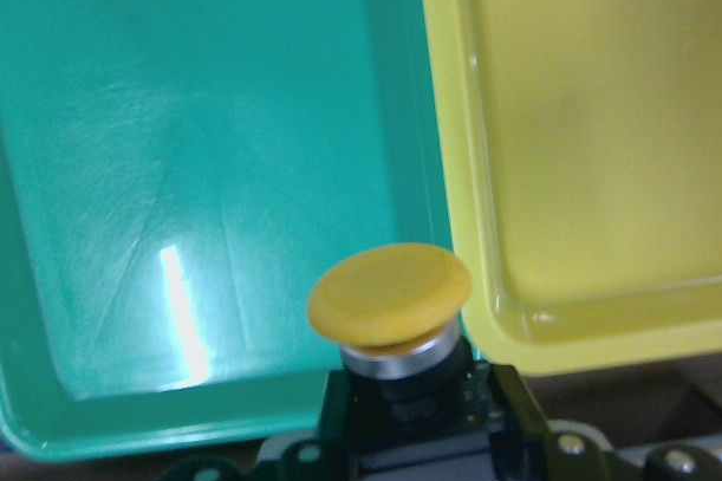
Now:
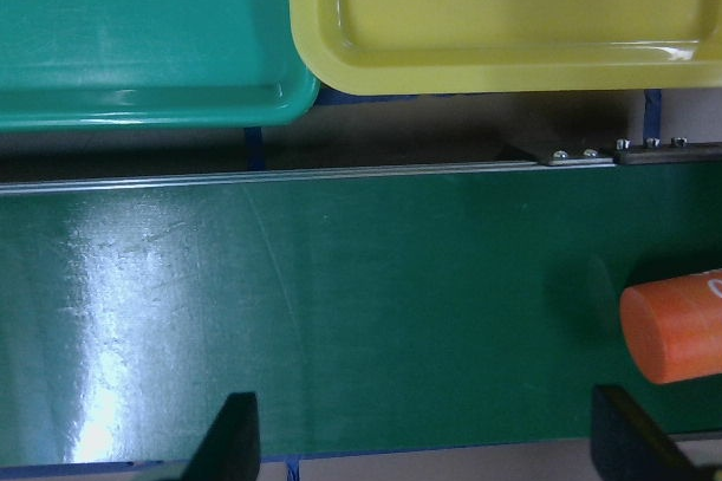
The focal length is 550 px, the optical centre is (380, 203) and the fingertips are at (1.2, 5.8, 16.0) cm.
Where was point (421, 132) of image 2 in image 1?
[595, 382]
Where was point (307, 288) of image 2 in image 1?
out of view
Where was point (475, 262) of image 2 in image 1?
out of view
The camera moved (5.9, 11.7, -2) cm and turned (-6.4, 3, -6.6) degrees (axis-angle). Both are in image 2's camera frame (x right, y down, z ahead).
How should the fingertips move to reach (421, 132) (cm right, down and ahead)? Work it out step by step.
Match in image 1: (595, 382)
Lens distortion: small
With the camera's turn undone = (595, 382) rotated by (6.4, -3, 6.6) degrees = (539, 334)
Parallax in y = 334 - 132 = 202 px
Pixels from centre = 334 - 203 = 131 px
Depth = (focal length * move down - pixels from centre * move ahead) / parallax = (550 * 11.7 - 131 * (-2)) / 202 = (6435 - (-262)) / 202 = 6697 / 202 = 33.2 cm
Right of the camera = (x - centre x) * depth / focal length = (421 - 380) * 33.2 / 550 = 2.5 cm
Down from the camera = (y - centre y) * depth / focal length = (132 - 203) * 33.2 / 550 = -4.3 cm
From the fingertips = (right, down, depth) - fingertips = (2.5, -4.3, 33.2) - (1.2, 5.8, 16.0) = (1.3, -10.1, 17.2) cm
Would the fingertips close on that exact spot? no
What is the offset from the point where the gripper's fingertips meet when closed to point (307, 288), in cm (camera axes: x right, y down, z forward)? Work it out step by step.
Match in image 1: out of view, so can't triangulate
Estimated depth ~ 27.3 cm
Right of the camera = (x - centre x) * depth / focal length = (307 - 380) * 27.3 / 550 = -3.6 cm
Down from the camera = (y - centre y) * depth / focal length = (288 - 203) * 27.3 / 550 = 4.2 cm
From the fingertips = (right, down, depth) - fingertips = (-3.6, 4.2, 27.3) - (1.2, 5.8, 16.0) = (-4.8, -1.6, 11.3) cm
Would the fingertips close on that exact spot? no
